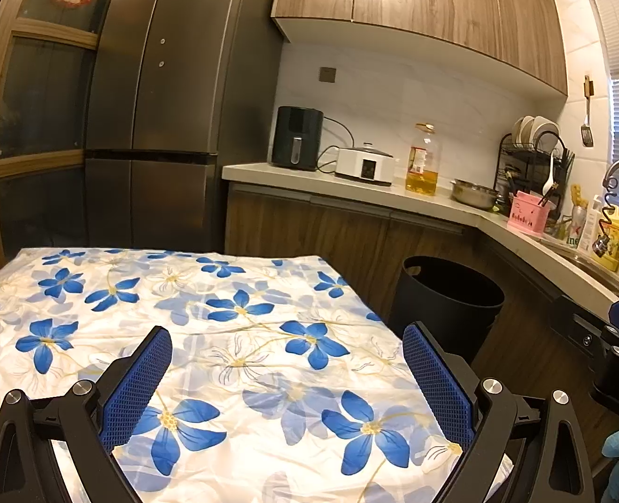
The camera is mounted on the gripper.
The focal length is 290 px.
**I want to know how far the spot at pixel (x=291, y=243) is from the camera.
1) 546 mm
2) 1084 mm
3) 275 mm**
2

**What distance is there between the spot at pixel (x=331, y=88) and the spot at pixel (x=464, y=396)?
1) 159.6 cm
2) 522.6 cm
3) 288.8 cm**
1

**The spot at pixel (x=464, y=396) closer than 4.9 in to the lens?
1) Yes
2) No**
1

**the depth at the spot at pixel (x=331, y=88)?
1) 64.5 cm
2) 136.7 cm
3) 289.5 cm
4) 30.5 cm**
2

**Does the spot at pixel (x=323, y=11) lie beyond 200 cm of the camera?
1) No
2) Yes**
1

